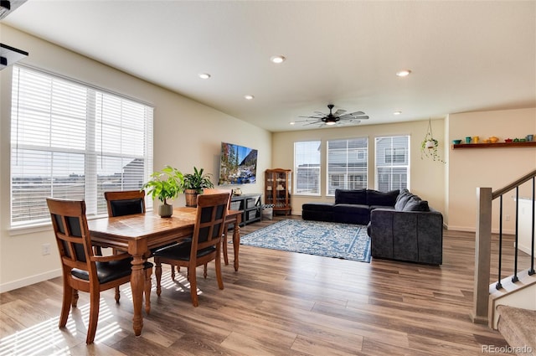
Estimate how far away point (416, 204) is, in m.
3.521
